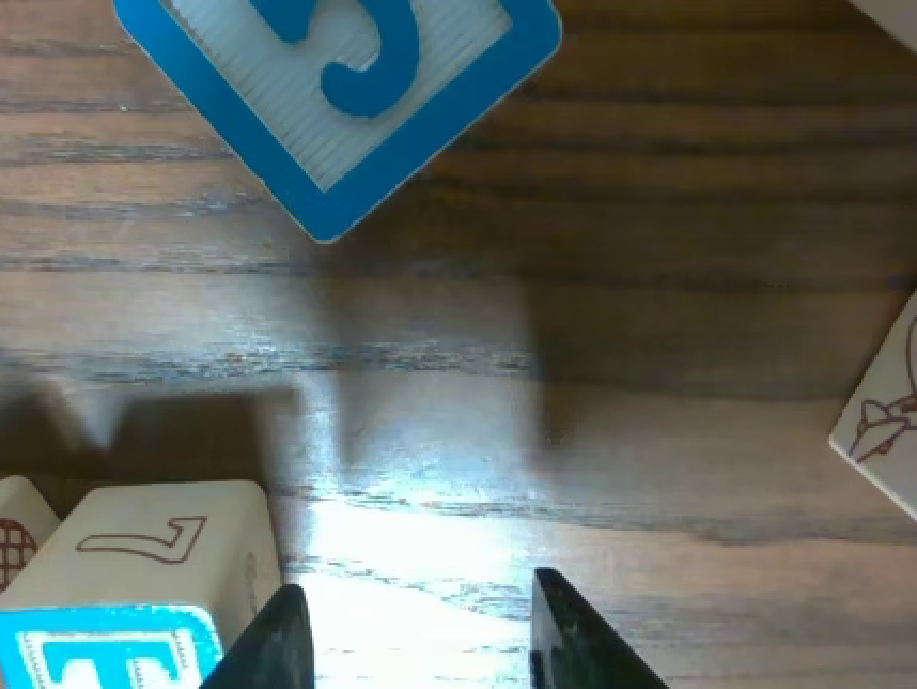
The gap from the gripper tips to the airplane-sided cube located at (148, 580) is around three centimetres.
